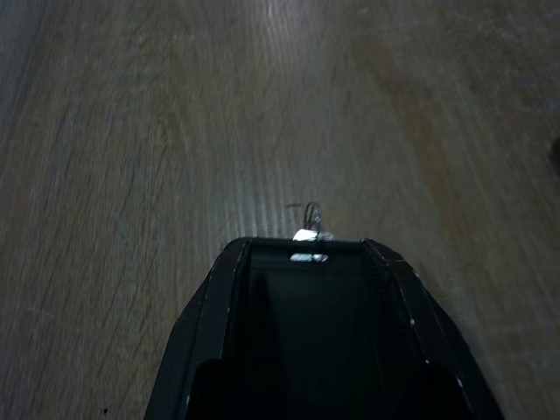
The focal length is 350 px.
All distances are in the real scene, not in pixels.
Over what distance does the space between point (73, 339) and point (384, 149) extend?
0.499 feet

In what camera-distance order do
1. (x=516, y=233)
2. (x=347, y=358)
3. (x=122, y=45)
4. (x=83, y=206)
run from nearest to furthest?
(x=347, y=358) → (x=516, y=233) → (x=83, y=206) → (x=122, y=45)

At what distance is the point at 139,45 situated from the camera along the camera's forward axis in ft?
0.656

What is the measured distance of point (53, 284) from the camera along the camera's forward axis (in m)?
0.150

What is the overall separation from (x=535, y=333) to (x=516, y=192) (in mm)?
55

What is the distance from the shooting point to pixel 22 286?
15.1 centimetres

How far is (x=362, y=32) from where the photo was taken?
0.603ft

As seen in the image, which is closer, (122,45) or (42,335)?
(42,335)

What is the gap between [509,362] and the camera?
0.118 meters

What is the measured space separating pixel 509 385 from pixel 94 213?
0.576ft

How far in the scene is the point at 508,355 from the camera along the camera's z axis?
119mm

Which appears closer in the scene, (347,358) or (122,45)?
(347,358)

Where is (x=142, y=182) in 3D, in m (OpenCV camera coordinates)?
(-0.065, -0.014, 0.165)

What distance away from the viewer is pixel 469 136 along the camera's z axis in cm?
15.4

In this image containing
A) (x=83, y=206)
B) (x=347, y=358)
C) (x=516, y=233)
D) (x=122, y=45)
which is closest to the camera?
(x=347, y=358)

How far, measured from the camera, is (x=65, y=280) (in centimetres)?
15.0

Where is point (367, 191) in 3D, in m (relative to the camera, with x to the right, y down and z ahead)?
(0.037, -0.009, 0.150)

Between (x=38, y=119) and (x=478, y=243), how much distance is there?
22.0 cm

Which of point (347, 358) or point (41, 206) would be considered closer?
point (347, 358)

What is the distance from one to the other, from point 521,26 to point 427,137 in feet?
0.266

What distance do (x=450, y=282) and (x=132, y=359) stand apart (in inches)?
4.86

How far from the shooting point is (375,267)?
0.093 m

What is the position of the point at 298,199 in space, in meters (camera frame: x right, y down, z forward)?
(0.008, -0.005, 0.152)
